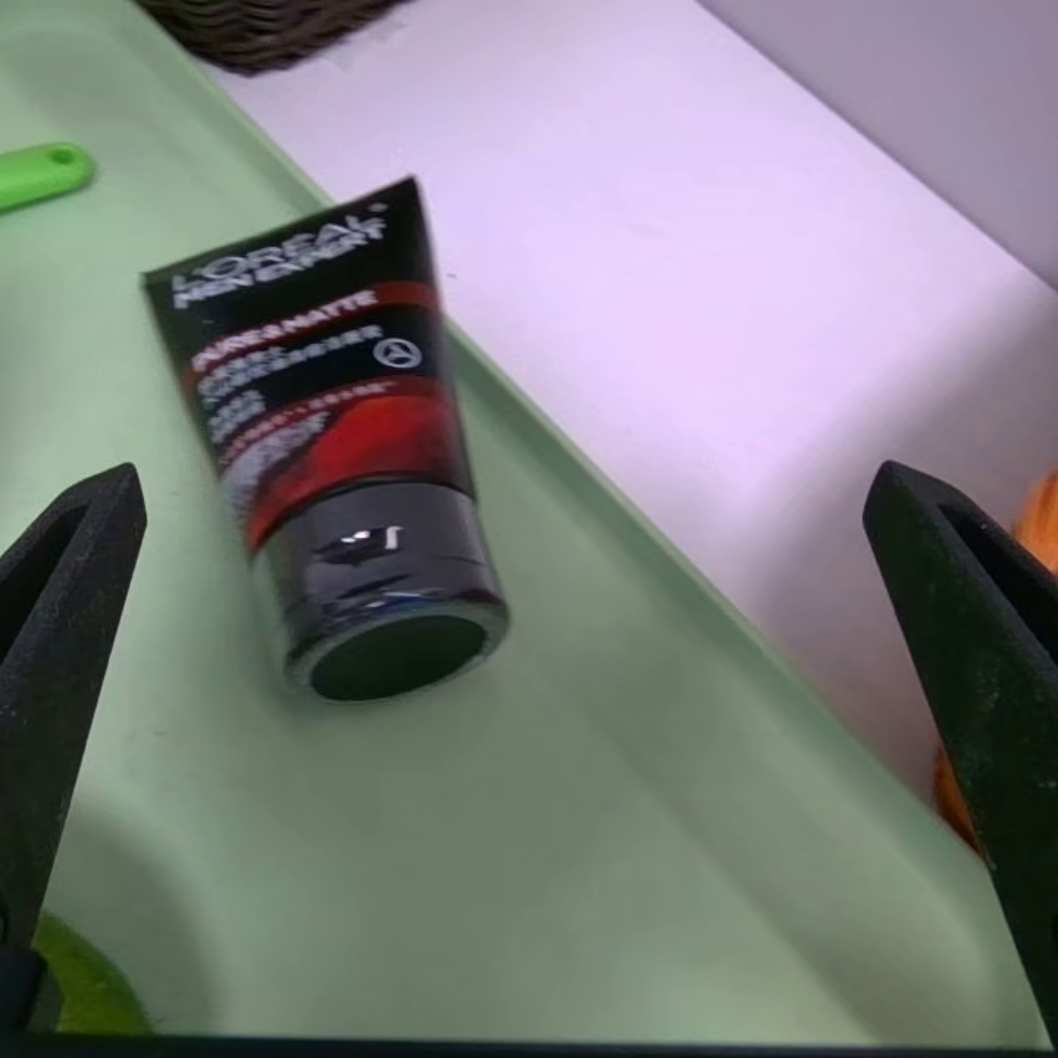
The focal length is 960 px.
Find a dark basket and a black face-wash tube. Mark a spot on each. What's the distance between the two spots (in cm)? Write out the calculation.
Dark basket: pixel (252, 49), depth ≈ 27.9 cm
Black face-wash tube: pixel (297, 310), depth ≈ 22.0 cm
Offset in the image plane ≈ 9.3 cm
Depth offset = 27.9 - 22.0 = 5.9 cm
Distance = √(offset in the image plane² + depth offset²) = √(9.3² + 5.9²) = 11.0 cm
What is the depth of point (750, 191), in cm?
29.3
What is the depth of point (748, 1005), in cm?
19.6
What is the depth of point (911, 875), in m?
0.208
